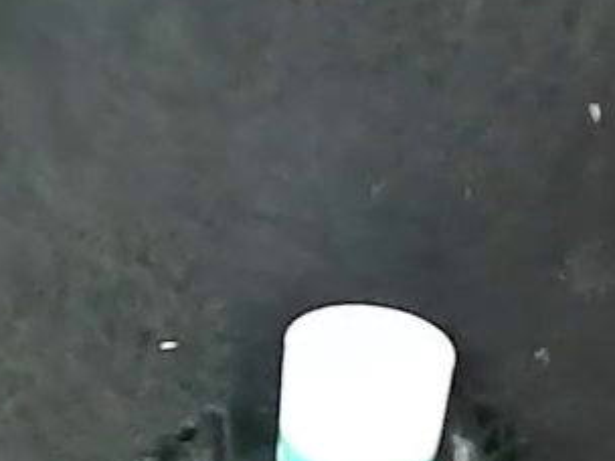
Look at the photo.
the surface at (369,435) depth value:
10.6 centimeters
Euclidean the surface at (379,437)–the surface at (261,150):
3.7 centimeters
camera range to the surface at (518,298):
11.6 centimeters
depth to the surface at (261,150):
11.1 centimeters
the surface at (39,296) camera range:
11.8 centimeters
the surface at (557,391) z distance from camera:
12.0 centimeters
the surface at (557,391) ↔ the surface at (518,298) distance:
1.5 centimeters
